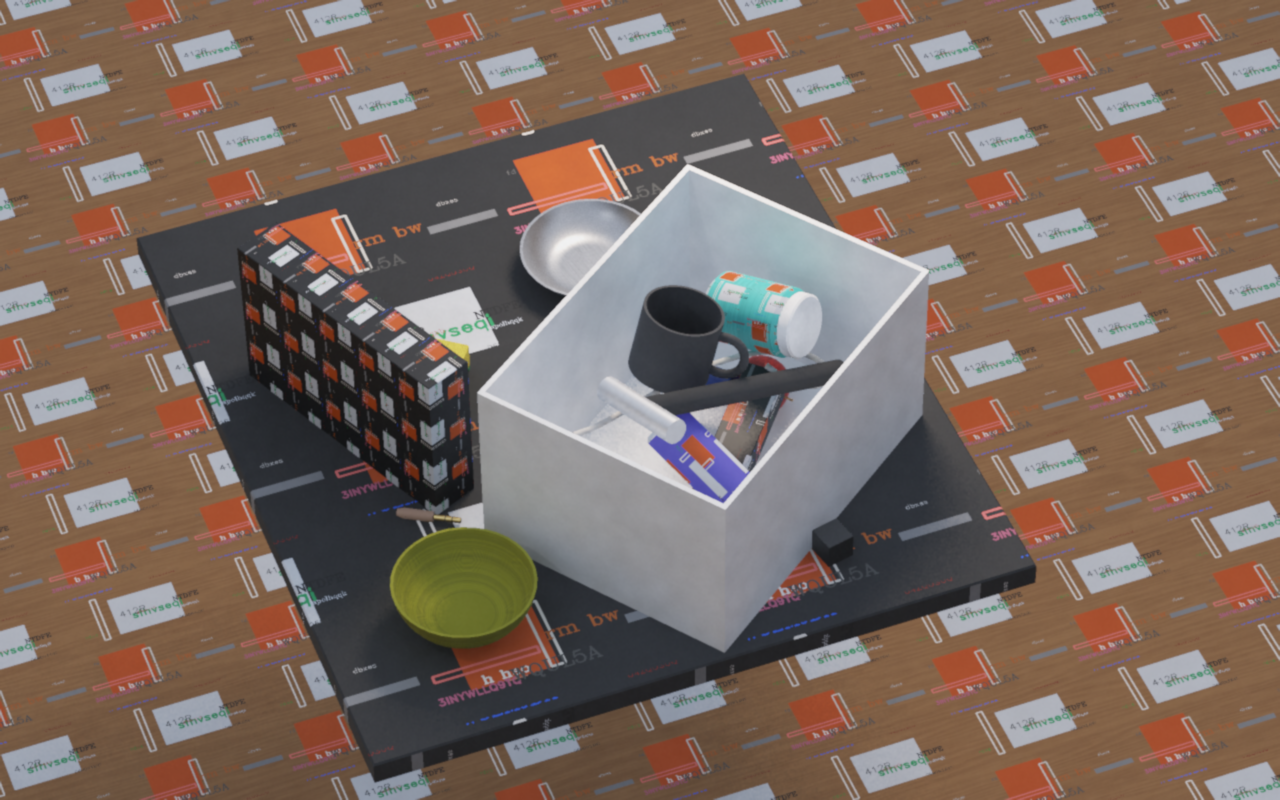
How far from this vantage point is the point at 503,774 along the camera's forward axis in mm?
5976

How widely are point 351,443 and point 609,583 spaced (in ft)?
1.137

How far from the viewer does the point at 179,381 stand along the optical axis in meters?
6.447

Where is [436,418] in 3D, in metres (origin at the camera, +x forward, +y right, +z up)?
(4.999, -0.211, -0.019)

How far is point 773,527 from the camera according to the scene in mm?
4943

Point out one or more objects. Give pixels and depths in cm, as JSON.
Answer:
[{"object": "box", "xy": [357, 368], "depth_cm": 505.0}, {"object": "mug", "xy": [680, 340], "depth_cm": 496.7}]

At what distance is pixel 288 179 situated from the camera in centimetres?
671.4

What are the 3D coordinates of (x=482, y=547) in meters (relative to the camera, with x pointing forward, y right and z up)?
(5.022, -0.164, -0.154)

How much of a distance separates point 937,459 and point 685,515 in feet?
1.338

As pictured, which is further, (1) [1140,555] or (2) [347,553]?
(1) [1140,555]

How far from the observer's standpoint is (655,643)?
4.976 metres

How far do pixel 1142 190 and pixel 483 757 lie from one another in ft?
4.417

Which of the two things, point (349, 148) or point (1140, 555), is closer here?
point (1140, 555)

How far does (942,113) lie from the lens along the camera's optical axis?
22.289 feet

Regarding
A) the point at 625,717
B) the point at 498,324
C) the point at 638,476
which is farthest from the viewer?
the point at 625,717

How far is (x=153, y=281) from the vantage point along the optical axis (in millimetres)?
5365

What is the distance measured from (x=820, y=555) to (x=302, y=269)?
2.048ft

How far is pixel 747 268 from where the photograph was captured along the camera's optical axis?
17.049 feet
